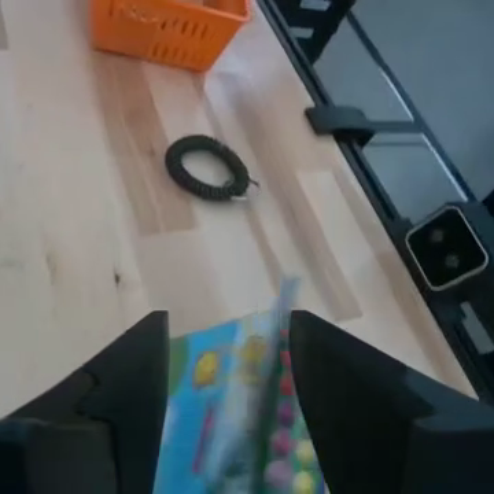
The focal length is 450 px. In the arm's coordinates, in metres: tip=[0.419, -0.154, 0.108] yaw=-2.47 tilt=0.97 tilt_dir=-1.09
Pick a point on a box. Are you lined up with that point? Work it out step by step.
Box: pixel (240, 404)
Spot straight below the gripper: (207, 363)
Error right in the image ≈ 0.005 m
Error up in the image ≈ -0.015 m
Image right, in the arm's axes = (cos(yaw), sin(yaw)) = (cos(-2.47), sin(-2.47)) = (-0.783, -0.622)
Image up, in the arm's axes = (-sin(yaw), cos(yaw)) = (0.622, -0.783)
Move = error right * image right + error up * image up = 0.005 * (-0.783, -0.622) + (-0.015) * (0.622, -0.783) = (-0.013, 0.009) m
Target = tip + move = (0.419, -0.154) + (-0.013, 0.009) = (0.406, -0.145) m
Distance to move = sqrt((-0.013)^2 + 0.009^2) = 0.016 m
Lined up (within 0.02 m)? 0.016 < 0.02, so yes
